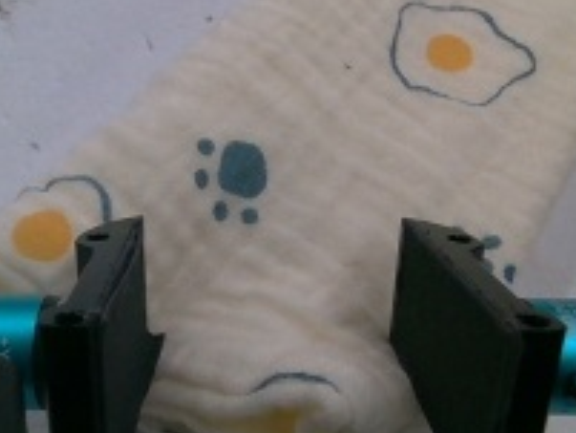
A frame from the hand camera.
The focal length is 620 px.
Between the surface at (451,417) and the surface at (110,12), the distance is 4.8 in.
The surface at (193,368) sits 3.6 in from the camera.
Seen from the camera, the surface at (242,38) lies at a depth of 5.4 in.
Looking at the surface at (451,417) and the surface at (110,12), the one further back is the surface at (110,12).
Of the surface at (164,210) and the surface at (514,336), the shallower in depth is the surface at (514,336).
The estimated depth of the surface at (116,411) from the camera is 2.8 in.
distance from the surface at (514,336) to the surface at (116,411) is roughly 1.8 in
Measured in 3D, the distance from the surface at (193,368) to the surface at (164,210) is 1.2 in.
